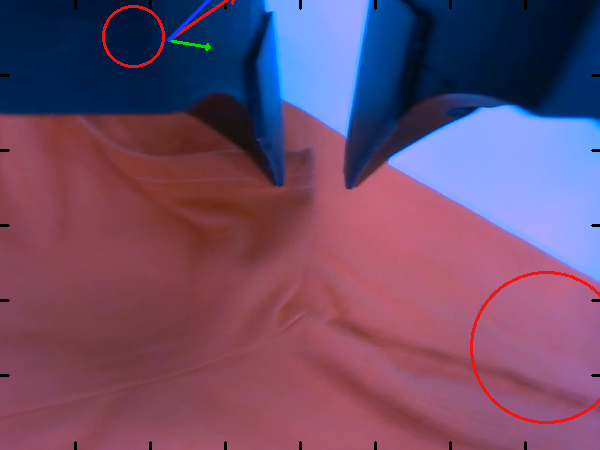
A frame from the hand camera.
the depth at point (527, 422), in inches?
Approx. 8.6 inches
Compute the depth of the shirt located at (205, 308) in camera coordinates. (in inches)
Approx. 5.7 inches
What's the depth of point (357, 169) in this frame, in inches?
Approx. 5.3 inches
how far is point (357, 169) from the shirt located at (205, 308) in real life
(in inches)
Approx. 3.2 inches
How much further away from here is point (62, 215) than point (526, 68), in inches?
Approx. 3.6 inches
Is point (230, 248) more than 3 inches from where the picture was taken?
Yes
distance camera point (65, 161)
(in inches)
Approx. 5.4 inches
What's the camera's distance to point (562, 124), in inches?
Approx. 15.2 inches
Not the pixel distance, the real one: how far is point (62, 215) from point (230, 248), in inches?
Approx. 2.5 inches
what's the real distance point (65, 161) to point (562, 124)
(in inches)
Approx. 17.8 inches
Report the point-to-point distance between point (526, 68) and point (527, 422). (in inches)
Approx. 9.9 inches
